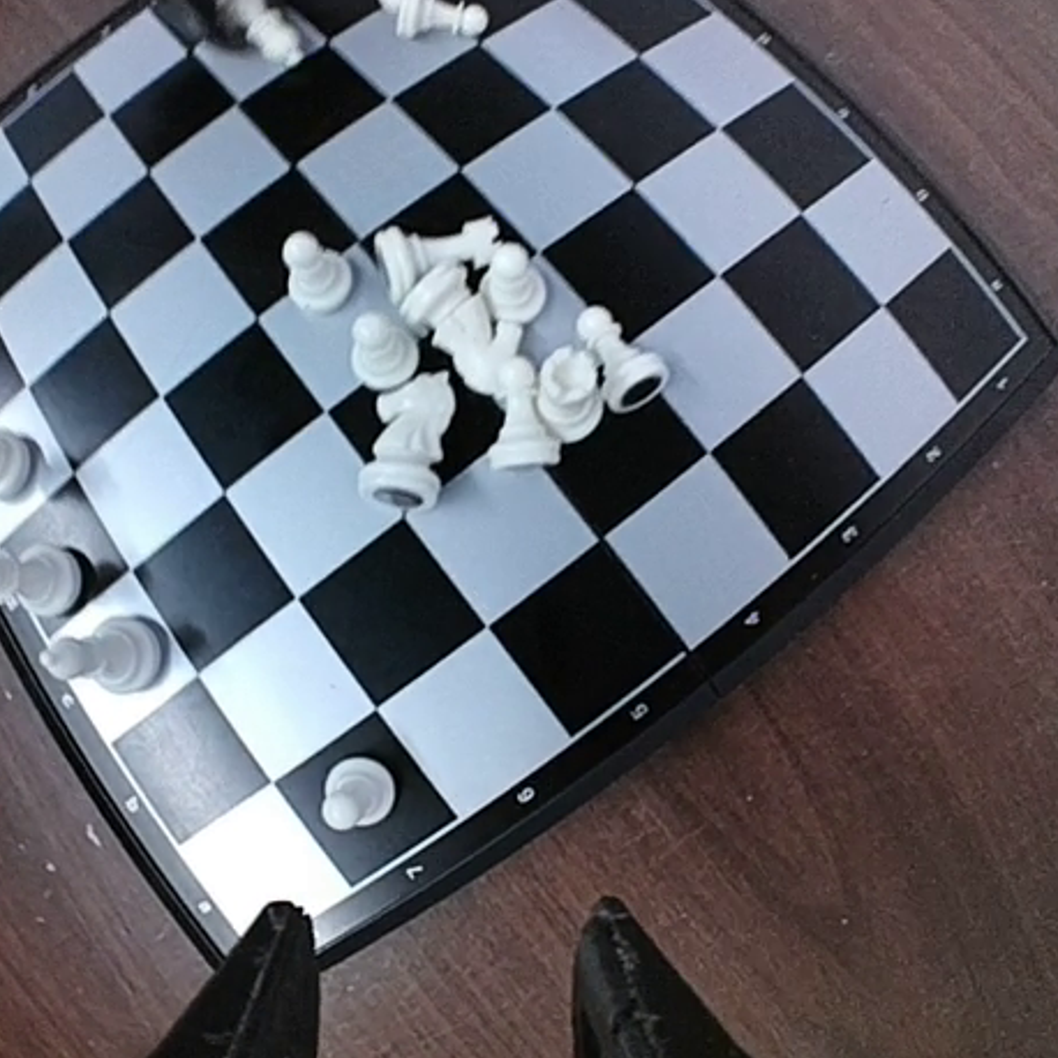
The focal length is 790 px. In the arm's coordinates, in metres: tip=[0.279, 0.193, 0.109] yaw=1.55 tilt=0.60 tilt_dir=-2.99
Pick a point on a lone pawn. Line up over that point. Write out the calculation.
Lone pawn: pixel (354, 791)
Going straight down, the gripper lands at: (482, 816)
Gap right in the image ≈ -0.027 m
Gap up in the image ≈ 0.007 m
Image right, in the arm's axes = (cos(yaw), sin(yaw)) = (cos(1.55), sin(1.55)) = (0.021, 1.000)
Image up, in the arm's axes = (-sin(yaw), cos(yaw)) = (-1.000, 0.021)
Move = gap right · image right + gap up · image up = -0.027 · (0.021, 1.000) + 0.007 · (-1.000, 0.021) = (-0.008, -0.027) m
Goal = tip + move = (0.279, 0.193) + (-0.008, -0.027) = (0.271, 0.166) m
Distance to move = √((-0.008)² + (-0.027)²) = 0.028 m
Already lined up (within 0.02 m)? 0.028 ≥ 0.02, so no
